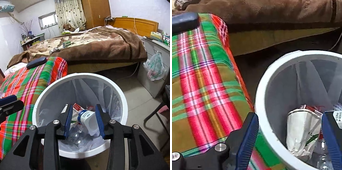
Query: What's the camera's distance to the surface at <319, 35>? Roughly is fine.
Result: 91 centimeters
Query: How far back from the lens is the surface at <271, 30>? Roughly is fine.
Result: 70 centimeters
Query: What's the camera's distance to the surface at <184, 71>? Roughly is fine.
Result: 25 centimeters
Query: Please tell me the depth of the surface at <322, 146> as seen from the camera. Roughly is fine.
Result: 27 centimeters
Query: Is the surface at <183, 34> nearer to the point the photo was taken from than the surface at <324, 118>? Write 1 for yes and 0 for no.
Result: 0
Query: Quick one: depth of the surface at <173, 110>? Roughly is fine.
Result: 21 centimeters
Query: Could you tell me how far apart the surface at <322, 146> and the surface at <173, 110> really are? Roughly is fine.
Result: 26 centimeters
